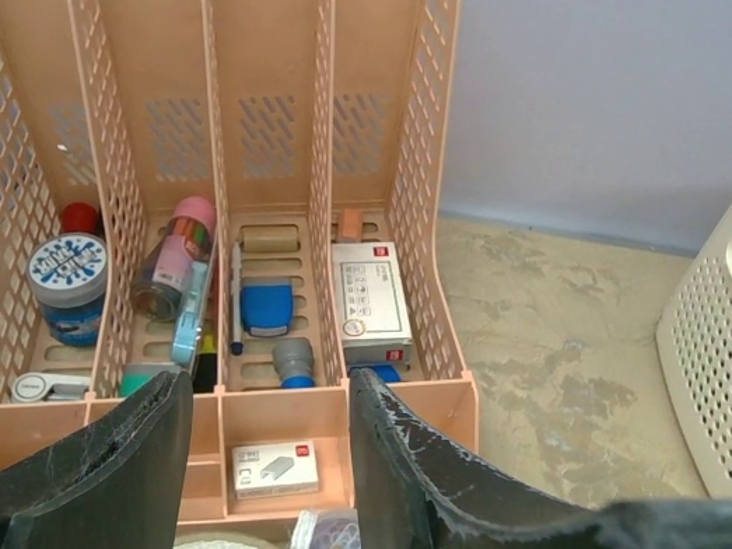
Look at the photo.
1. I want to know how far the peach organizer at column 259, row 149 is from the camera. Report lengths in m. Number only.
0.537
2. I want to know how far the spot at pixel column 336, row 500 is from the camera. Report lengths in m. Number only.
0.387
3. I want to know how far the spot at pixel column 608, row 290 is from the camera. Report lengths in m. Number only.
0.596
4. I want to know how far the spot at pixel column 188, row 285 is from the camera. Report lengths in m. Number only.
0.471
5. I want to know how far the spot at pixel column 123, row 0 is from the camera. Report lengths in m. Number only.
0.423
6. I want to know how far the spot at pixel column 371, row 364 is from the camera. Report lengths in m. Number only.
0.459
